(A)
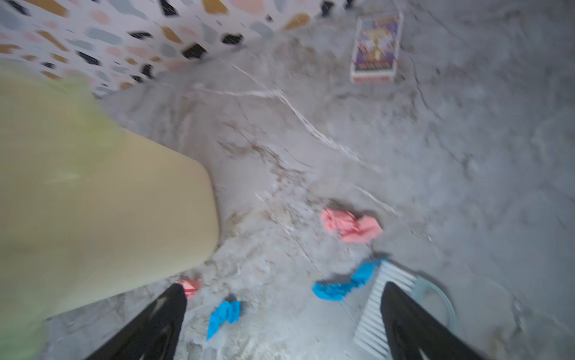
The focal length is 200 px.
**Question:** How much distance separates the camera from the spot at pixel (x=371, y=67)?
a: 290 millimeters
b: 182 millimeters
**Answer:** a

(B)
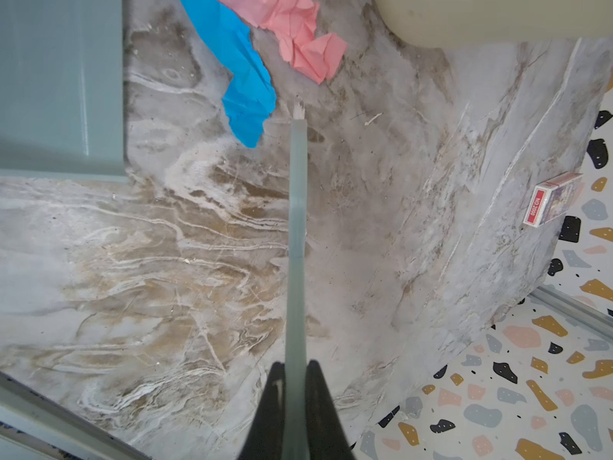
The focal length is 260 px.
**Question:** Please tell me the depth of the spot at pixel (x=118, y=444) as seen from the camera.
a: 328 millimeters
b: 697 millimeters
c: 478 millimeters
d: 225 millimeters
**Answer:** d

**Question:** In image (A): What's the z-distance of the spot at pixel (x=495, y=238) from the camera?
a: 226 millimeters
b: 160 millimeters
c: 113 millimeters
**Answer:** a

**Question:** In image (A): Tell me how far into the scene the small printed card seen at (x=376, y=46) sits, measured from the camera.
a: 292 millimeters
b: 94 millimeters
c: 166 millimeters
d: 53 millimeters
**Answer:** a

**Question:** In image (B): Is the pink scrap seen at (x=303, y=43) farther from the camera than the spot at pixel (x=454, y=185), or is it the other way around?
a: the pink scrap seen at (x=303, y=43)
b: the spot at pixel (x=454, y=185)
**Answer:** b

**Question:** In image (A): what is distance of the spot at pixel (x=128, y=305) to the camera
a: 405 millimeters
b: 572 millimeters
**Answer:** a

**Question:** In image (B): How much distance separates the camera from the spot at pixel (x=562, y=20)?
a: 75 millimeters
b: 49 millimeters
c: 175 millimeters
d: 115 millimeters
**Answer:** d

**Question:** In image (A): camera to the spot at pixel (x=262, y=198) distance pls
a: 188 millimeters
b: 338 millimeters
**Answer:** b

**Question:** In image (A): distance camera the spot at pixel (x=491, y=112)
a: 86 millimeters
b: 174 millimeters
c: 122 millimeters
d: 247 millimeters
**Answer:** d

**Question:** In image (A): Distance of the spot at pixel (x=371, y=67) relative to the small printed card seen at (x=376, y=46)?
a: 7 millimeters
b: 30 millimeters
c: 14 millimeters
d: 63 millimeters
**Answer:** b

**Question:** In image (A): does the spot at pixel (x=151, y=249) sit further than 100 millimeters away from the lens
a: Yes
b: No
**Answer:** a

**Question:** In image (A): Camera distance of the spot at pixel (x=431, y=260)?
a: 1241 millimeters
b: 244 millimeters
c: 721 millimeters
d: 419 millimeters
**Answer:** b

